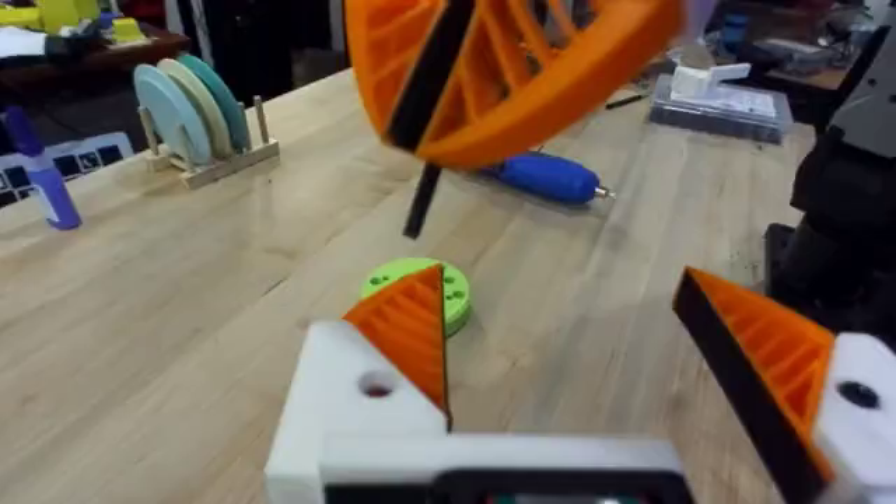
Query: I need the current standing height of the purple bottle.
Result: about 10.4 centimetres
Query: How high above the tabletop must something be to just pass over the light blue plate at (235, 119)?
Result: about 11.7 centimetres
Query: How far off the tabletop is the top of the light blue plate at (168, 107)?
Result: about 10.8 centimetres
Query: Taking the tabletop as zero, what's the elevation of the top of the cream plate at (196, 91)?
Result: about 11.5 centimetres
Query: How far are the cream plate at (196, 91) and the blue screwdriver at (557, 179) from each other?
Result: about 39.2 centimetres
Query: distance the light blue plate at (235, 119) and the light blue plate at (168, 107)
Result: about 6.7 centimetres
